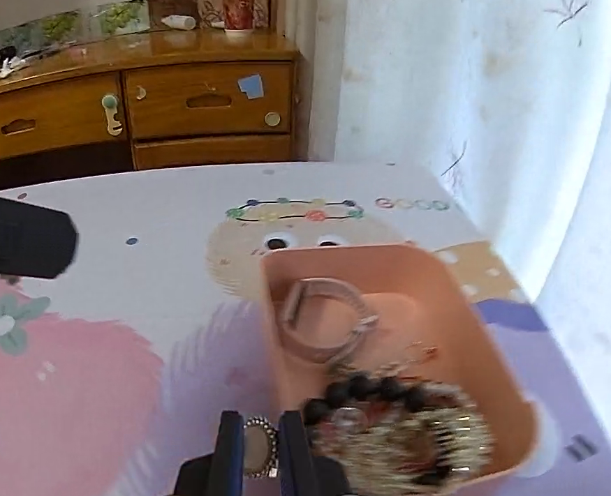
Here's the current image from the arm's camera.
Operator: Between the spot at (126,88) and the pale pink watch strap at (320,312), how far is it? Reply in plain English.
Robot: The spot at (126,88) lies at a distance from the pale pink watch strap at (320,312) of about 687 millimetres.
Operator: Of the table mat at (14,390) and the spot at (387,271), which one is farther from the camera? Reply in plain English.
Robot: Checking the spot at (387,271) against the table mat at (14,390), the farther from the camera turns out to be the spot at (387,271).
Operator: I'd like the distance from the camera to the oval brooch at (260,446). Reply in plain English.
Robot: Relative to the camera, the oval brooch at (260,446) sits at a depth of 109 millimetres.
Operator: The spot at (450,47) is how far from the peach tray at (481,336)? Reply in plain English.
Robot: The vector from the peach tray at (481,336) to the spot at (450,47) has a length of 376 millimetres.
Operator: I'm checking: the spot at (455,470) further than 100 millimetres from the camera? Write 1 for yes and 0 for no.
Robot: 1
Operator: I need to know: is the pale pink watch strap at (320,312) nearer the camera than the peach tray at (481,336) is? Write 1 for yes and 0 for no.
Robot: 0
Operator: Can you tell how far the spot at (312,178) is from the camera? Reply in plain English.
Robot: The distance between the lens and the spot at (312,178) is 470 millimetres.
